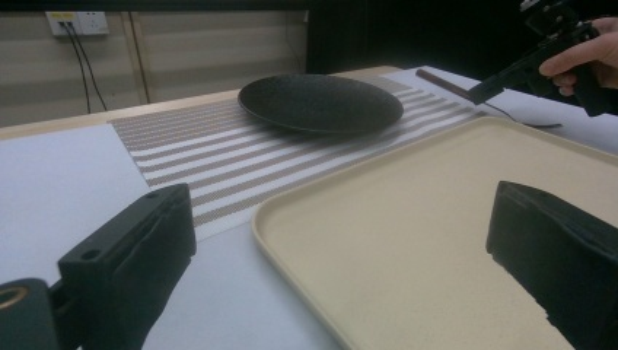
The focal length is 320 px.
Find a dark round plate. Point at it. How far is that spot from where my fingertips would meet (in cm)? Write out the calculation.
Where the fingertips would meet: at (337, 193), depth ≈ 11.2 cm
Dark round plate: at (308, 102), depth ≈ 42.9 cm
Ahead = object depth - fingertip depth = 42.9 - 11.2 = 31.7 cm
Right of the fingertips ≈ -1.0 cm
Down from the fingertips ≈ -10.4 cm
Total distance = sqrt(ahead^2 + right^2 + down^2) = sqrt(31.7^2 + (-1.0)^2 + (-10.4)^2) = 33.4 cm
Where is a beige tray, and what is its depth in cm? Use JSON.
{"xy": [372, 236], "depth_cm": 22.3}
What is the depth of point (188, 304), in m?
0.17
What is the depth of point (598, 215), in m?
0.26
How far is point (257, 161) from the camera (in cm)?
30.4
